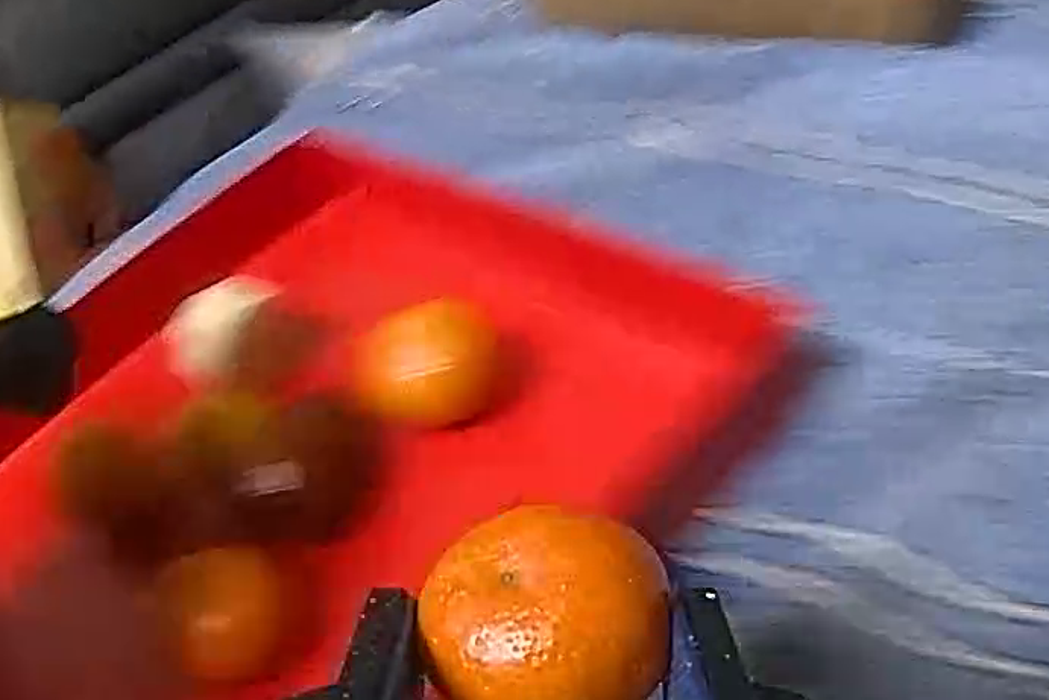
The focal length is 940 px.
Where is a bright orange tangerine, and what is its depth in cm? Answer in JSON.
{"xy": [544, 624], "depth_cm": 10.7}
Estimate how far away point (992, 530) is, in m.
0.192
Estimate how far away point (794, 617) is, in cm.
19.3
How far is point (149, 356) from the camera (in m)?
0.330
